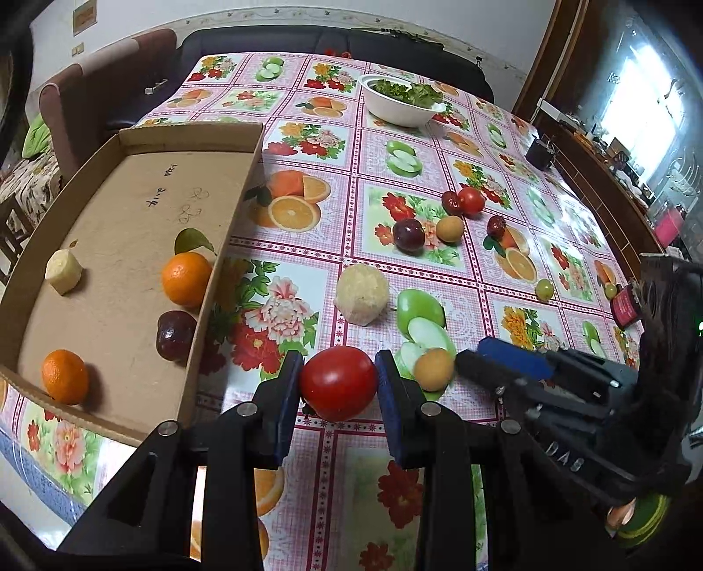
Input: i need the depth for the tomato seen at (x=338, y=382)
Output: 0.10 m
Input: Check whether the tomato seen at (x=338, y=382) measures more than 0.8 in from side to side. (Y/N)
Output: Y
